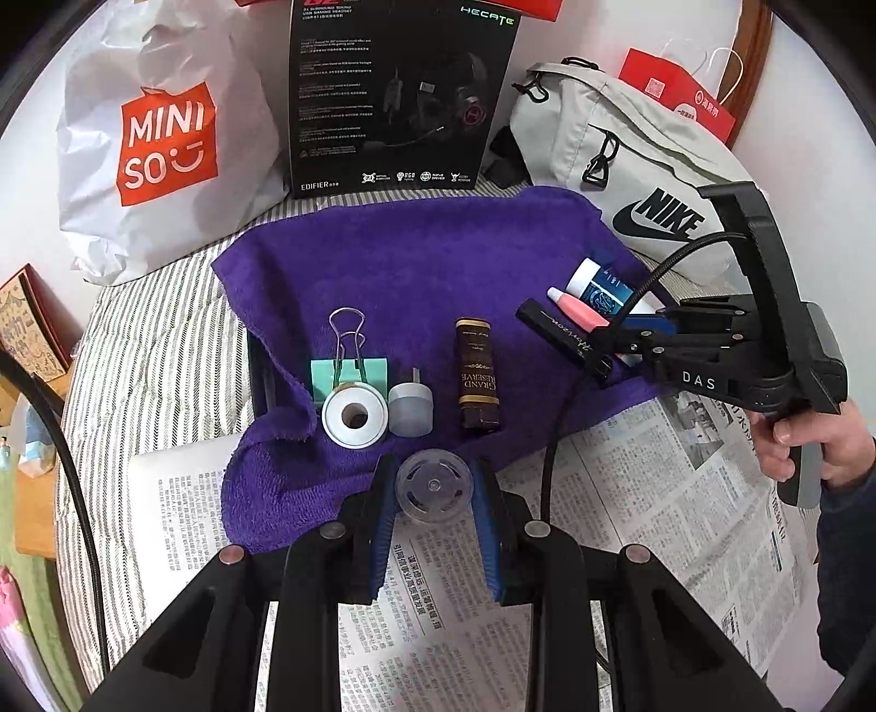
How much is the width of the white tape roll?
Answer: 3.0 cm
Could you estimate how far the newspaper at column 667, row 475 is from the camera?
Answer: 18.8 cm
